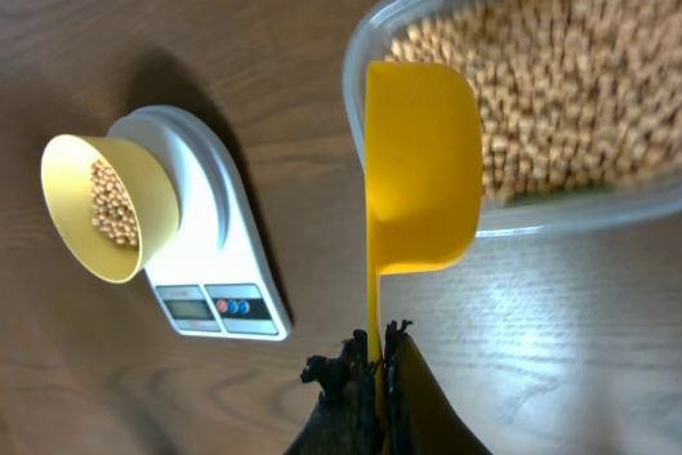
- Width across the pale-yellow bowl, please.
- 11.6 centimetres
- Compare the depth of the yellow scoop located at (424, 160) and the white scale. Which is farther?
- the white scale
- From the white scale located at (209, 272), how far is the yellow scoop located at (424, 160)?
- 32.0 centimetres
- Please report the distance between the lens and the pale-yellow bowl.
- 35.3 centimetres
